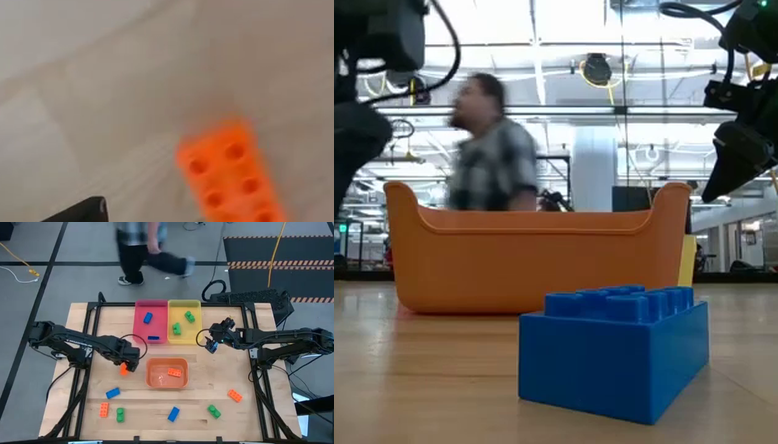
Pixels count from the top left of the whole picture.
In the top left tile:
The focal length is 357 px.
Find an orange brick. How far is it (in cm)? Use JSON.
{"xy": [238, 201], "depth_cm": 15.1}
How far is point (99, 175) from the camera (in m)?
0.170
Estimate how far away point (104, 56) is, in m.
0.153
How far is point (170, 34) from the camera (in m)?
0.150
